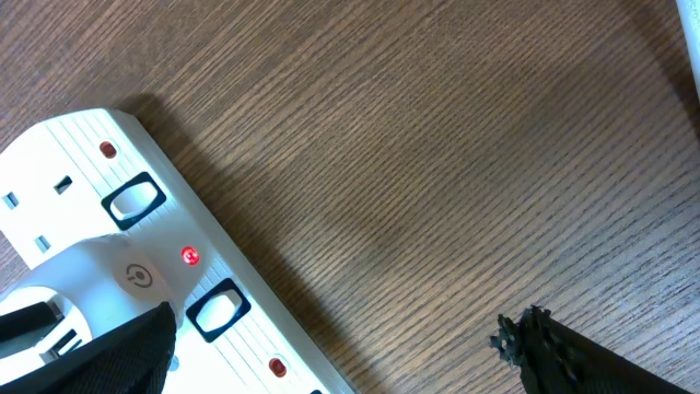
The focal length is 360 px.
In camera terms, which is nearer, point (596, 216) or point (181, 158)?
point (596, 216)

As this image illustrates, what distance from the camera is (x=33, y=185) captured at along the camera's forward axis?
14.2cm

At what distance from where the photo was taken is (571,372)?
73mm

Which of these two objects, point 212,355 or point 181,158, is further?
point 181,158

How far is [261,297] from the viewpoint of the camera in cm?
14.2

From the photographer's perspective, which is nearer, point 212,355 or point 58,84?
point 212,355

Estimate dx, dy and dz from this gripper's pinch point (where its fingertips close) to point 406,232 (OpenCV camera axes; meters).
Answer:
(0.025, -0.020, 0.051)

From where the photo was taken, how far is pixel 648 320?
0.438 ft

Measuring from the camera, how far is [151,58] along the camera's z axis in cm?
15.9

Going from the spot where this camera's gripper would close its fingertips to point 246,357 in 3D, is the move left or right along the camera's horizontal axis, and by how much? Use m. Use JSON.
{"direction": "left", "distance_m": 0.037}

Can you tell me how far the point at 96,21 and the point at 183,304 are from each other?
0.449 feet

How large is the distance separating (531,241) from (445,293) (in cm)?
3.9

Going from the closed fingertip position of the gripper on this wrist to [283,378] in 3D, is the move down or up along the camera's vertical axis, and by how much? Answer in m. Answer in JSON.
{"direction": "down", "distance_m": 0.034}

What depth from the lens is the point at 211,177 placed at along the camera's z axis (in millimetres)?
157

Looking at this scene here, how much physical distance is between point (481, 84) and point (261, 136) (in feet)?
0.305

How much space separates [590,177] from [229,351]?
0.152 metres

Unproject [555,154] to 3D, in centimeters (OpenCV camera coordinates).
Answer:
(8.1, -1.6, 13.6)

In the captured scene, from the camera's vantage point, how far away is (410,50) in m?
0.143

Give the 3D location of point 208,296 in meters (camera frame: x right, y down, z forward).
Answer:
(-0.053, 0.038, 0.135)

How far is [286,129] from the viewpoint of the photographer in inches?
6.00

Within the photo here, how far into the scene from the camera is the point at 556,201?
137 mm

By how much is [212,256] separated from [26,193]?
0.081 m

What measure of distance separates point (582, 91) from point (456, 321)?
0.335 ft

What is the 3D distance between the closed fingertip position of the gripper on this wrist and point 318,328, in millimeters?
62

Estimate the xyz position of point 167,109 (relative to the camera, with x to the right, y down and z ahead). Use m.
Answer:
(-0.080, -0.039, 0.159)
